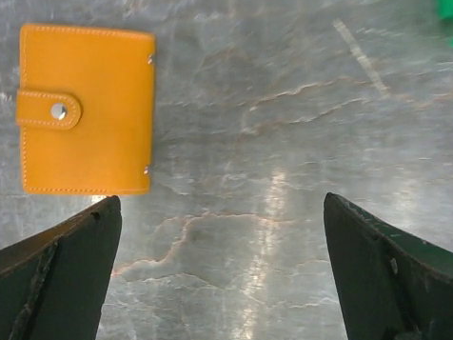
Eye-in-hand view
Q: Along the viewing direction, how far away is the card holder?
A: roughly 0.230 meters
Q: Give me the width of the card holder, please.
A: roughly 0.081 meters
